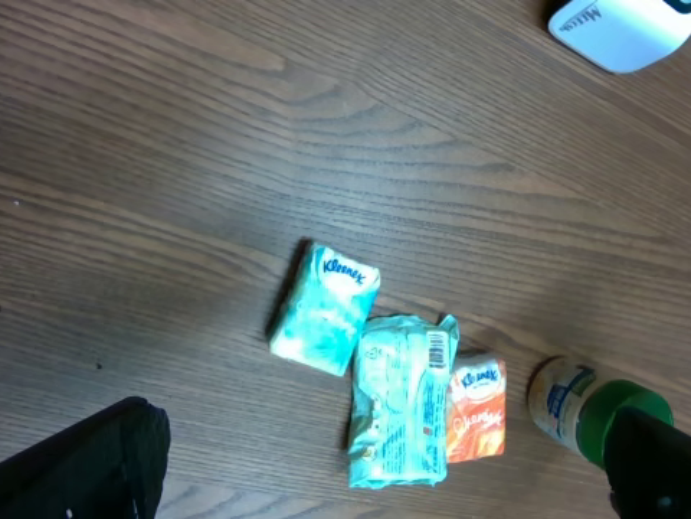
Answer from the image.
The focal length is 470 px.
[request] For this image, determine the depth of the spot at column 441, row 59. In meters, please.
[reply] Around 0.330 m.
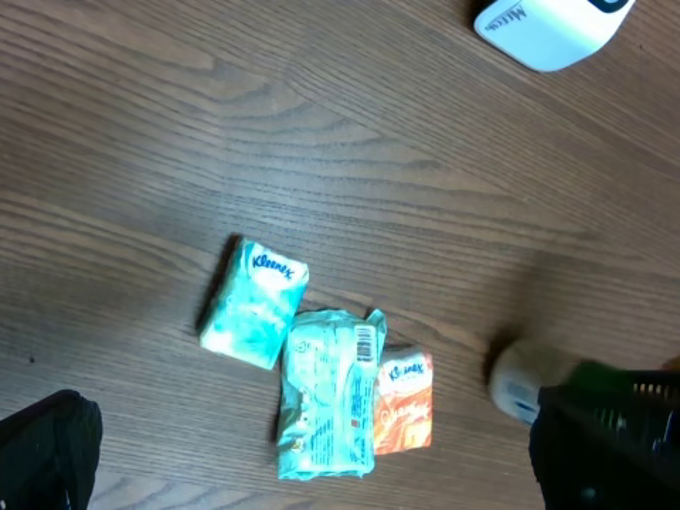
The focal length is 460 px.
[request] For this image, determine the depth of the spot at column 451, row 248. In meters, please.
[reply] Around 0.382 m.
